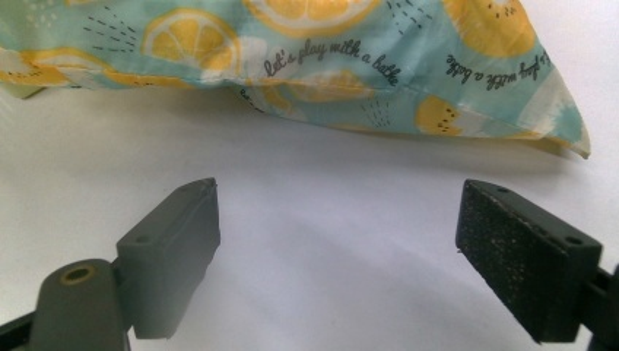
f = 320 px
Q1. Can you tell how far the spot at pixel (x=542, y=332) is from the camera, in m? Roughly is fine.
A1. approximately 0.07m

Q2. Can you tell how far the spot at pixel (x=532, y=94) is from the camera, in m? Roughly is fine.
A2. approximately 0.12m

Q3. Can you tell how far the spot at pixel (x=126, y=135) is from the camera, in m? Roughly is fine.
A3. approximately 0.20m

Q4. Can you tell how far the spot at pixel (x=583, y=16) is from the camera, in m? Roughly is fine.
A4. approximately 0.21m

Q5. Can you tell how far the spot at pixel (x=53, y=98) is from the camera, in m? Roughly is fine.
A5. approximately 0.22m

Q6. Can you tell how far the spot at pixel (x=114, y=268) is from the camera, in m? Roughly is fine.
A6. approximately 0.07m

